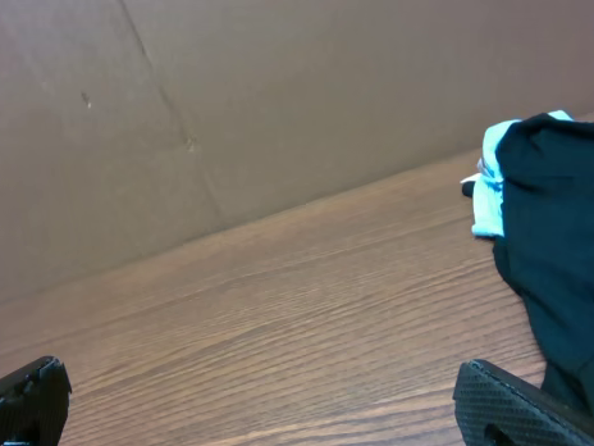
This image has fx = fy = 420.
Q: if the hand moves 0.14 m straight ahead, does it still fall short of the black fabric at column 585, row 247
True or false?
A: true
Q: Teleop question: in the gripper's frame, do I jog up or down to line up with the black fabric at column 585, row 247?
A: down
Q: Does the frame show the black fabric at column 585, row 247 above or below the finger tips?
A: above
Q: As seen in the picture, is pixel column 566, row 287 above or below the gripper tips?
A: above
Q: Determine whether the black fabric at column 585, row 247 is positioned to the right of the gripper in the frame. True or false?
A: true
